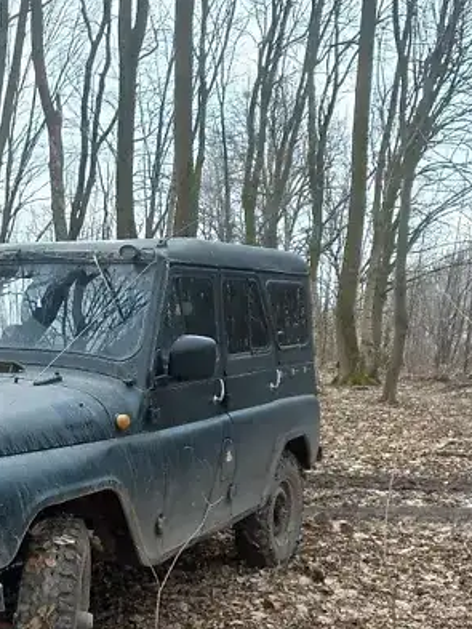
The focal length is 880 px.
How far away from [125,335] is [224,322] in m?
0.97

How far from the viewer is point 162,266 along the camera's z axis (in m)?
4.85

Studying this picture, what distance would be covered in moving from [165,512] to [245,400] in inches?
51.2

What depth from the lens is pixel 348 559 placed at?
6403 millimetres

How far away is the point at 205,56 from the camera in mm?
25633

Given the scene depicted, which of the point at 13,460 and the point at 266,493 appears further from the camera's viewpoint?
the point at 266,493

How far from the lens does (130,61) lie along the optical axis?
15.9 meters

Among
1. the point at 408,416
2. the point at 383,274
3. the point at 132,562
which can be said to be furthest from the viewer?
the point at 383,274

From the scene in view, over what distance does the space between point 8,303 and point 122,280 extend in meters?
0.67

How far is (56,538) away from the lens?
11.8 feet

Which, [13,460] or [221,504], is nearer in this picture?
[13,460]

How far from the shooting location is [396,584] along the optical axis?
5795 mm

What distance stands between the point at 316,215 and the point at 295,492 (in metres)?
19.1

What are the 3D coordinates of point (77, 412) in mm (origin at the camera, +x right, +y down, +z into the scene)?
(-719, 443, 3946)

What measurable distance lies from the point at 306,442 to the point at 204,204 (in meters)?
28.8

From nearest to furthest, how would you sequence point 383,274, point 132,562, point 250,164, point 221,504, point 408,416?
point 132,562 → point 221,504 → point 408,416 → point 383,274 → point 250,164

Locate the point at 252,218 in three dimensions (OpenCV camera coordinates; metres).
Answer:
(0.40, -2.56, 23.97)

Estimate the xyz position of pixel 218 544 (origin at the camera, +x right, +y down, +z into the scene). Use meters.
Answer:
(-0.13, 1.69, 6.41)

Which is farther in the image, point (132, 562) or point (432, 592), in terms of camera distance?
point (432, 592)

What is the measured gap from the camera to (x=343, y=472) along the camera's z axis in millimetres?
9553

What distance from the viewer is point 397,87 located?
932 inches

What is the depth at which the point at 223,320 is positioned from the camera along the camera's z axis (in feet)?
17.8

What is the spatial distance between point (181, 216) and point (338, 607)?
8.21m
